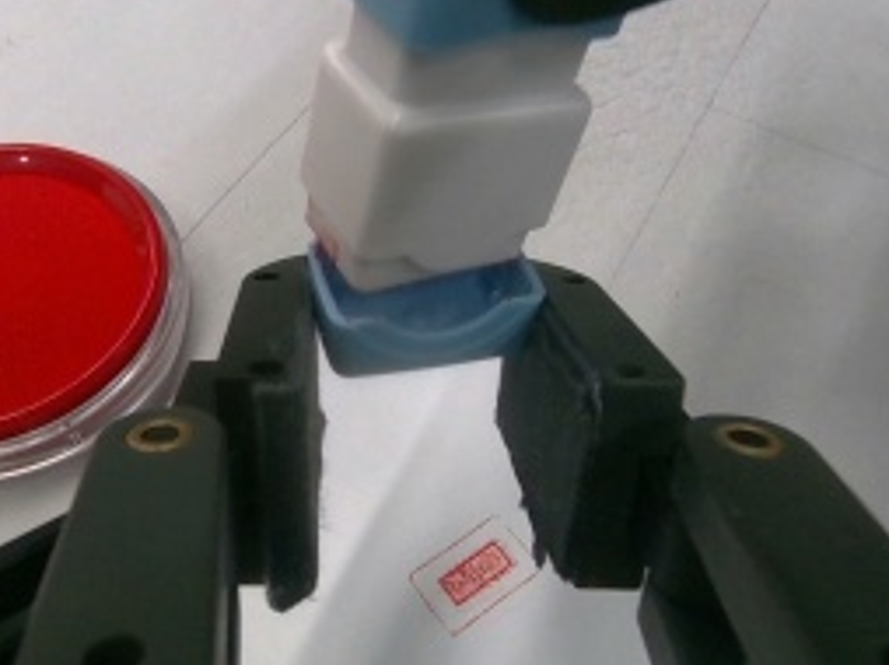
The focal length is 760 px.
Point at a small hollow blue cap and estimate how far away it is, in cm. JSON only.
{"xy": [456, 316], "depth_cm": 8.9}
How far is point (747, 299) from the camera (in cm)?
17.6
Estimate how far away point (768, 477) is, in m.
0.071
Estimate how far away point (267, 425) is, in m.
0.079
